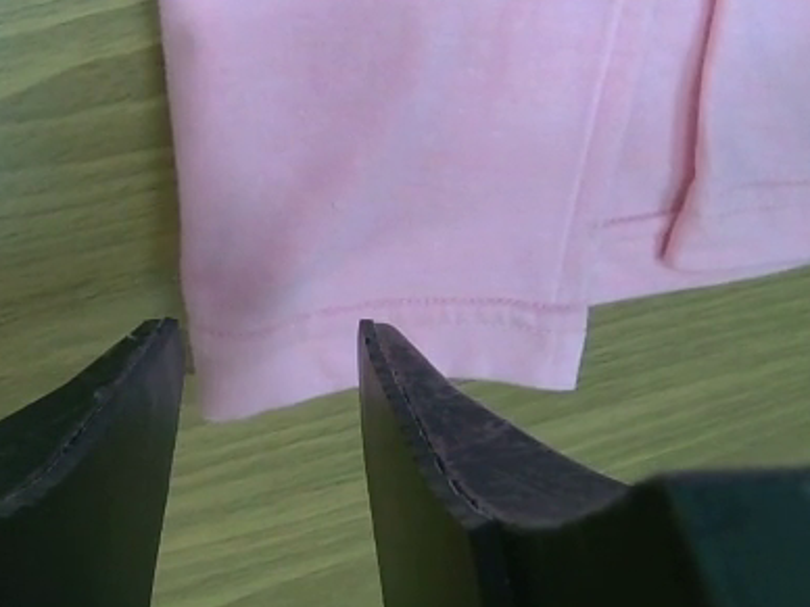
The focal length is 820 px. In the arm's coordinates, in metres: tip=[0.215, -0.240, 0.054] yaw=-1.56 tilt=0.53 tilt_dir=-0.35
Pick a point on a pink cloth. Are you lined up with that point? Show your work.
Pink cloth: at (552, 26)
Going straight down, the gripper lands at: (243, 267)
Error right in the image ~ 0.072 m
Error up in the image ~ 0.048 m
Image right, in the arm's axes = (cos(yaw), sin(yaw)) = (cos(-1.56), sin(-1.56)) = (0.011, -1.000)
Image up, in the arm's axes = (-sin(yaw), cos(yaw)) = (1.000, 0.011)
Move = error right * image right + error up * image up = 0.072 * (0.011, -1.000) + 0.048 * (1.000, 0.011) = (0.049, -0.071) m
New position = tip + move = (0.215, -0.240) + (0.049, -0.071) = (0.264, -0.311) m
Distance to move = sqrt(0.049**2 + (-0.071)**2) = 0.086 m
Lined up (within 0.02 m)? 0.086 >= 0.02, so no
